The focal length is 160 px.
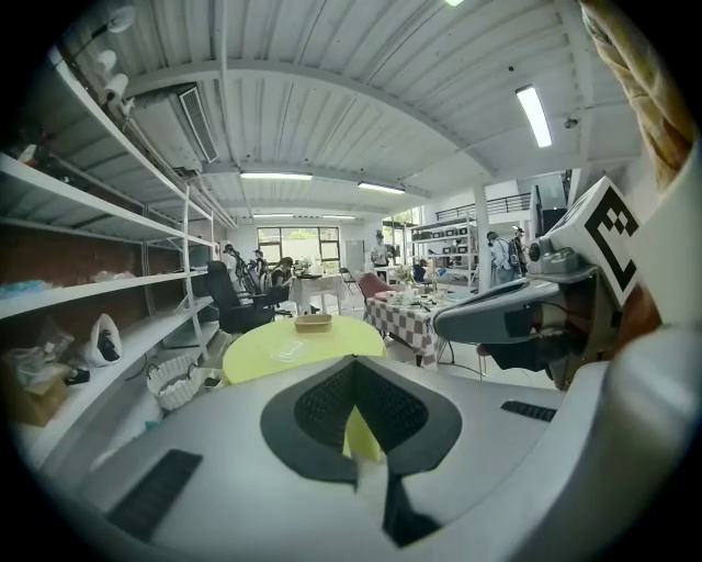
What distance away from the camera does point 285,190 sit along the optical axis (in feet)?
12.874

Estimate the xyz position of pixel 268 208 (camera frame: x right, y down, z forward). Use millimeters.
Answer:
(-2466, -2060, 4402)

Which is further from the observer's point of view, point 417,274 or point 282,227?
point 282,227

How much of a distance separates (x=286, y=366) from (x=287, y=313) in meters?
2.906

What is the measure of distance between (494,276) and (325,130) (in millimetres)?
4715

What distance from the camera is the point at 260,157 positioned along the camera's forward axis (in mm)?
2349

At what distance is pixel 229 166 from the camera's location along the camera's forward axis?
221.9cm

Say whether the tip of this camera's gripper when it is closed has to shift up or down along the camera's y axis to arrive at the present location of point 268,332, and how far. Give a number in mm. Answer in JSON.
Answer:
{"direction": "down", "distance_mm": 200}

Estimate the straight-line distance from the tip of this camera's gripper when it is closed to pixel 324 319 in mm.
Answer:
712

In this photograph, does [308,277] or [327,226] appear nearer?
[308,277]

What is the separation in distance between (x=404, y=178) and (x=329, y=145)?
198.0 centimetres

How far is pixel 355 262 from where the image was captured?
5.735 meters

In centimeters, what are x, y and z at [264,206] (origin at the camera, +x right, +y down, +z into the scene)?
(-251.2, -205.0, 428.3)

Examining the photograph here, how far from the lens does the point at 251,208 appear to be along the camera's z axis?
414.7 cm

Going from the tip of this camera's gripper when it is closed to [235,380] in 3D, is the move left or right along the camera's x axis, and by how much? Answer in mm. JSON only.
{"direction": "left", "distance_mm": 331}

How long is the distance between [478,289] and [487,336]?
14.762 ft

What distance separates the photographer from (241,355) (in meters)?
0.494

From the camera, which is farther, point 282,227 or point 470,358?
point 282,227

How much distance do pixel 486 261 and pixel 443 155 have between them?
2.524 m

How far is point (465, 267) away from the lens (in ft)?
12.964

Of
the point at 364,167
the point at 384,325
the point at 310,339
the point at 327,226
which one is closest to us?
the point at 310,339

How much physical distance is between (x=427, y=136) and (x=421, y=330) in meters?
2.952

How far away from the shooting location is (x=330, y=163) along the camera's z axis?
2875 mm

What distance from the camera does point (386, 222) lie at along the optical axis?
5367 millimetres

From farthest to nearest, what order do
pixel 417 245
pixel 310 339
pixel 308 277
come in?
pixel 417 245, pixel 308 277, pixel 310 339

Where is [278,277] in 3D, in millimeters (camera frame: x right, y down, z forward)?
(-1293, -6, 2776)

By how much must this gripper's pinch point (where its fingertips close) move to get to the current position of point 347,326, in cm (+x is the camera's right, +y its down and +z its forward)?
(-2.9, 17.7, 64.7)
